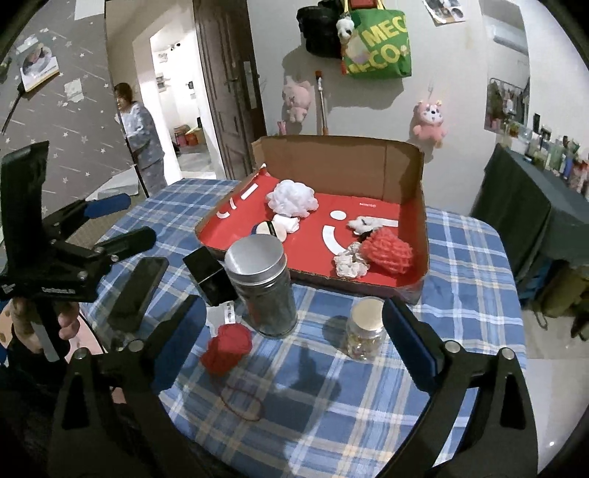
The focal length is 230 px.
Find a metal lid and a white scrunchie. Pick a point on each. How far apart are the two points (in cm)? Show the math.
Metal lid: at (255, 257), depth ≈ 20.2 cm
White scrunchie: at (350, 263), depth ≈ 30.6 cm
Difference in the image plane ≈ 11.5 cm
Depth difference = 30.6 - 20.2 = 10.4 cm
Total distance = √(difference in the image plane² + depth difference²) = √(11.5² + 10.4²) = 15.5 cm
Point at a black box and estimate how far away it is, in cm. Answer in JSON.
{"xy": [208, 274], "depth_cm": 27.5}
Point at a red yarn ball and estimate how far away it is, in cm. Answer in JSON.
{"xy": [226, 348], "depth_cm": 23.0}
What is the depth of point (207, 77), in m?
1.227
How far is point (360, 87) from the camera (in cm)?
102.3
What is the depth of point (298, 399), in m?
0.200
